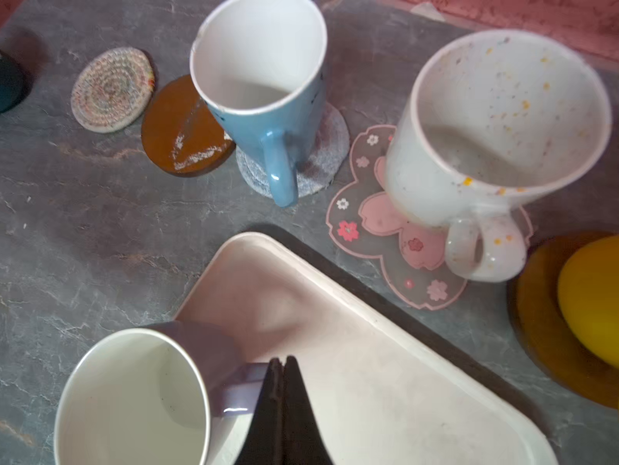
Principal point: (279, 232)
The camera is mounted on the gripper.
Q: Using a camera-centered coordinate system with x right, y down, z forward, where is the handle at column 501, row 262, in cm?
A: (10.6, 1.5, 12.4)
